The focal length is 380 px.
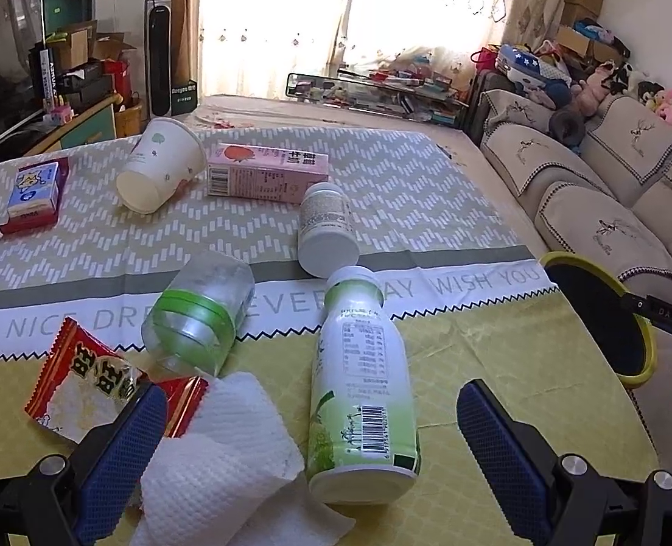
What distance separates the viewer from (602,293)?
0.49 meters

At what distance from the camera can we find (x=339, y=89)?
240.2 centimetres

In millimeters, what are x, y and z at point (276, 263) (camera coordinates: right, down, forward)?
(-49, -8, 306)

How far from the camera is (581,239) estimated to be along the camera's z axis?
1191 mm

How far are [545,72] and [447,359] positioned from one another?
2.49 m

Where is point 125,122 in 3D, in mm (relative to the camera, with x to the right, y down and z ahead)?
(-1244, -925, 1860)

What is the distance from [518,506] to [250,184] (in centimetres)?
34.8

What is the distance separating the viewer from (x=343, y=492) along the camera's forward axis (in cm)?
15.5

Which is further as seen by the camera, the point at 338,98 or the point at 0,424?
the point at 338,98

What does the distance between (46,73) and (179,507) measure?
2.04 meters

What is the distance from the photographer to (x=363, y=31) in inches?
92.20

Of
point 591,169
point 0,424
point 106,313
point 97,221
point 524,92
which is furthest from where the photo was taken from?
point 524,92

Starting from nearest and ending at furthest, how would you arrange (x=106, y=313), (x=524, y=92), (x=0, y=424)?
1. (x=0, y=424)
2. (x=106, y=313)
3. (x=524, y=92)

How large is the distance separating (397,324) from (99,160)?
0.38 meters

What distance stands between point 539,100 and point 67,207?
8.125 ft

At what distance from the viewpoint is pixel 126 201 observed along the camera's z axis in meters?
0.32

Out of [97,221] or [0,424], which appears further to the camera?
[97,221]

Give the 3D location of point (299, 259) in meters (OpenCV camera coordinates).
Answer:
(-0.028, -0.011, 0.289)

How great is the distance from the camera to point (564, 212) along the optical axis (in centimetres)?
131.1

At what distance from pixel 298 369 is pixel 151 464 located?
0.376ft

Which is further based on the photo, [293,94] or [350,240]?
[293,94]

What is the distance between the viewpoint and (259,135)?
17.28 inches

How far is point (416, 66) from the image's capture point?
2.49 m
